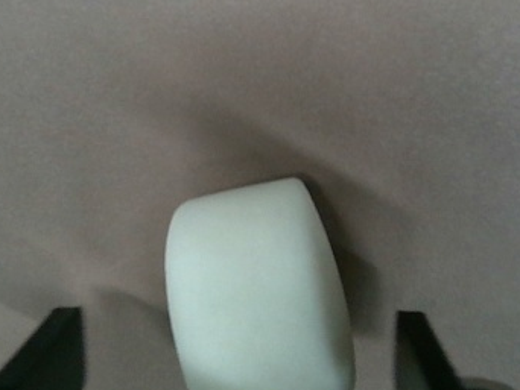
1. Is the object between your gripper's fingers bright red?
No, it's whitish, slightly green.
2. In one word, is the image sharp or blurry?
Blurry
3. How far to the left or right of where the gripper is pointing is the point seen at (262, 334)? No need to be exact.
8 mm right
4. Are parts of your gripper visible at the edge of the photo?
Yes, on both sides.
